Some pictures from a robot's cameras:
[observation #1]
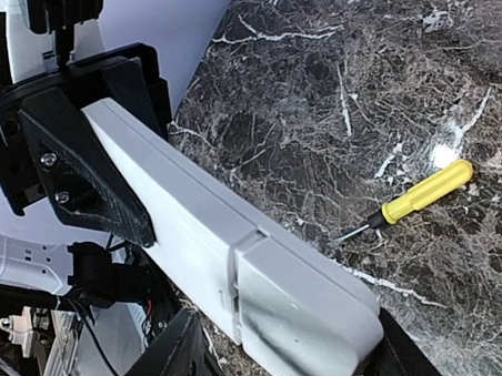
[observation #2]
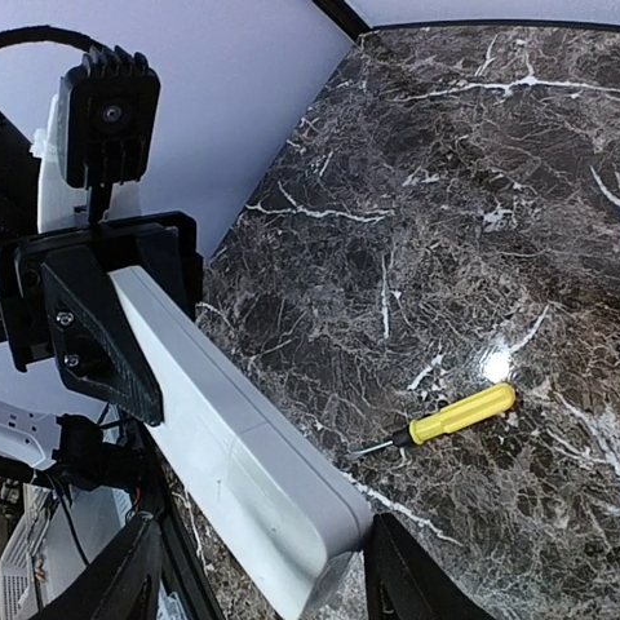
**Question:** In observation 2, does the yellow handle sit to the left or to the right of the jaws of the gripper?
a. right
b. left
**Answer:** a

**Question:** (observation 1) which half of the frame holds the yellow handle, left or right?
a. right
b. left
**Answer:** a

